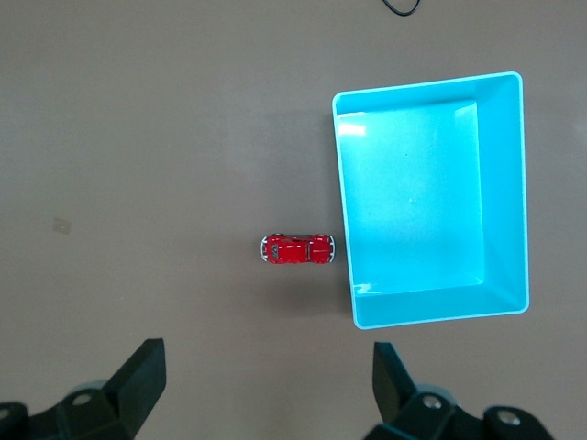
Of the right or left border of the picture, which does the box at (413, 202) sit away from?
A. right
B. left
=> B
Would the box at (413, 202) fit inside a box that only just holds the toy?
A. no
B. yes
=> A
